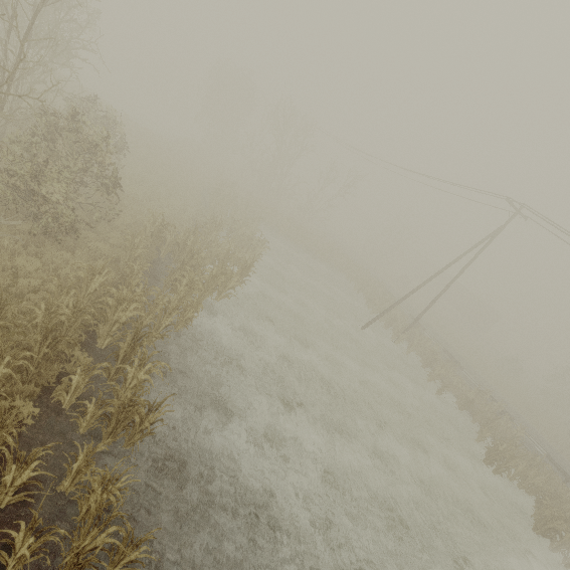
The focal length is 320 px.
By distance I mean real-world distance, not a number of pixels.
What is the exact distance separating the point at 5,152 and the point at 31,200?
147 centimetres

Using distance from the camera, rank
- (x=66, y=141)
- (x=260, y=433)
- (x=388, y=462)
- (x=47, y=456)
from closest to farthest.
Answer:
(x=47, y=456) < (x=260, y=433) < (x=66, y=141) < (x=388, y=462)

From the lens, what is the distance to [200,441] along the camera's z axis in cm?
809

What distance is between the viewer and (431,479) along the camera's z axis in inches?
518

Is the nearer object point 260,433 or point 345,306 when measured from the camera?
point 260,433

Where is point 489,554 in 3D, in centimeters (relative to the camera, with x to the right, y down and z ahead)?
(748, 989, 1138)

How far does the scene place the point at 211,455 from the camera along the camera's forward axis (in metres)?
7.95

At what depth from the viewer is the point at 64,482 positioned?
5349mm

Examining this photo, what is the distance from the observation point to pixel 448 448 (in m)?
16.3

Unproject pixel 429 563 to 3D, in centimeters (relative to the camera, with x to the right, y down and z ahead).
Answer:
(438, 843, 938)

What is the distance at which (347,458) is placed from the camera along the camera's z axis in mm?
11022

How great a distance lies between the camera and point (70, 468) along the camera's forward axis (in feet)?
18.2

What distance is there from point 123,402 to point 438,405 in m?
19.8

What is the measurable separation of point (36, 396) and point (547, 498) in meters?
21.1

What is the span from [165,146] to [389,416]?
101ft

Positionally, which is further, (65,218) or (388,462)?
(388,462)

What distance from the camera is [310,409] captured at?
1204 cm

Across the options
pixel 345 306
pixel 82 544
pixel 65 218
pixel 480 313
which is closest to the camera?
pixel 82 544

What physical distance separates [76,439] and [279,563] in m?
5.09

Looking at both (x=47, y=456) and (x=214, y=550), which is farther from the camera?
(x=214, y=550)
